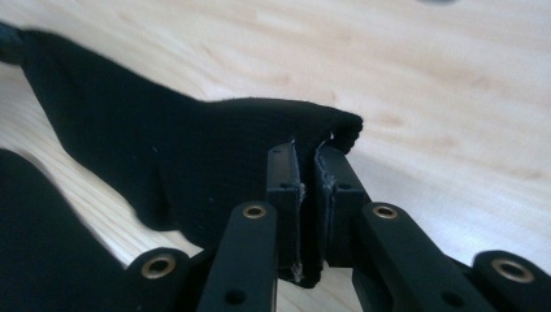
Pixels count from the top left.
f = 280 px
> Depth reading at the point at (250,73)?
The point at (250,73) appears at a camera distance of 241 mm.
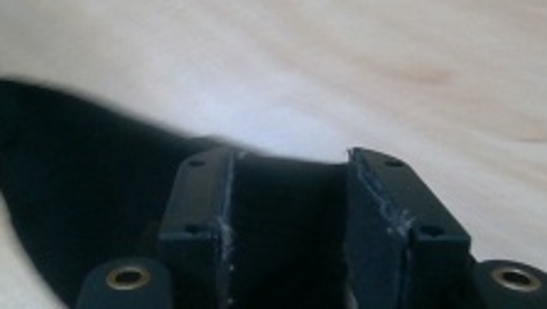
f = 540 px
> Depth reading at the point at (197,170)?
The point at (197,170) appears at a camera distance of 92 mm.
